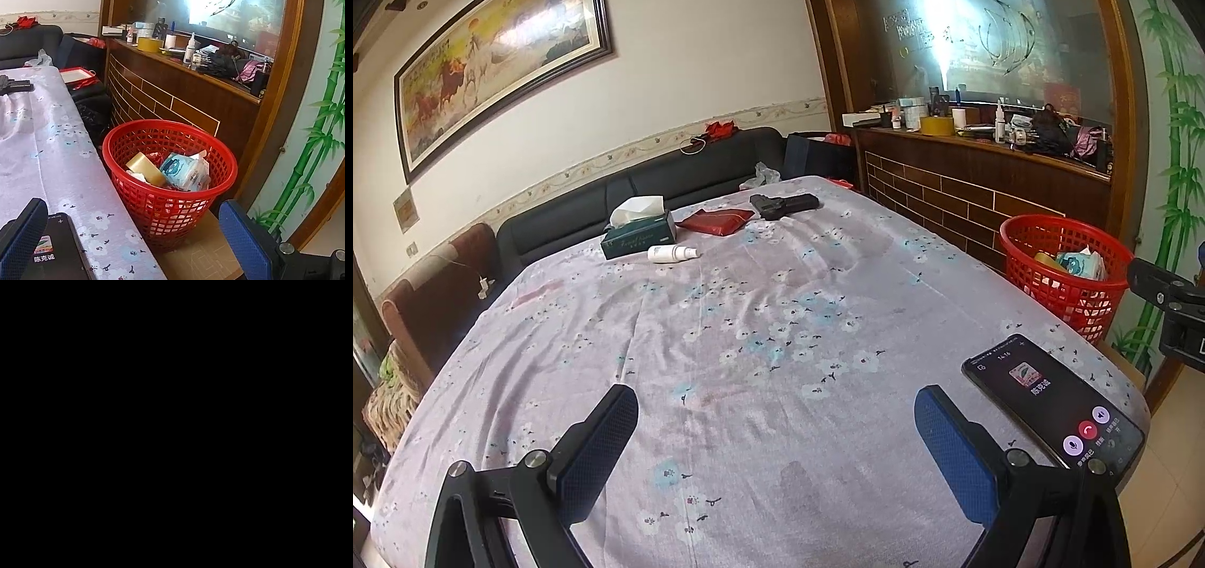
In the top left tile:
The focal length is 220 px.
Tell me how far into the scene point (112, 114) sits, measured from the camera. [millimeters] About 1262mm
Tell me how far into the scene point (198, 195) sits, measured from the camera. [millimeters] About 262mm
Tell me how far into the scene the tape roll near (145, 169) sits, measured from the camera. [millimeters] About 325mm
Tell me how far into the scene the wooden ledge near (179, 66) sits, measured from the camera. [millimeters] About 701mm
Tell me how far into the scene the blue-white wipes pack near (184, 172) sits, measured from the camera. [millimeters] About 334mm
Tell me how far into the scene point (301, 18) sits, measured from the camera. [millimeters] About 383mm
